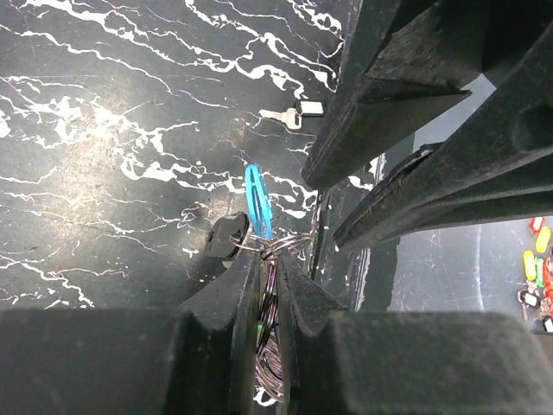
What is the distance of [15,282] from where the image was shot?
0.279 metres

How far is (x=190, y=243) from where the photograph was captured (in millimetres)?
340

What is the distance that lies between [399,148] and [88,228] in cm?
39.3

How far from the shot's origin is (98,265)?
1.000 feet

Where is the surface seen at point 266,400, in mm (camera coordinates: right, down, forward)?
(-4, 203, 359)

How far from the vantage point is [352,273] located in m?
0.420

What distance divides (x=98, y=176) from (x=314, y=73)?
0.277 meters

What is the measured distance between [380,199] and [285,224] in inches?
11.09

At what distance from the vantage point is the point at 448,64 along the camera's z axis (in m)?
0.114

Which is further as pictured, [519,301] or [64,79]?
[519,301]

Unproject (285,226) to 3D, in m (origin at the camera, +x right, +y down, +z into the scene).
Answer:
(0.018, 0.018, 0.386)

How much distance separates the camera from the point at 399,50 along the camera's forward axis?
97 millimetres

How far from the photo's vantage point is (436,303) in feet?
1.558

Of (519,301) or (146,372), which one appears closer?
(146,372)

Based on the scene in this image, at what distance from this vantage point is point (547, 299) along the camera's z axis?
1.884 ft

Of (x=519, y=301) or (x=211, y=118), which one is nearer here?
(x=211, y=118)

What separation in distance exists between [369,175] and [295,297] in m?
0.382
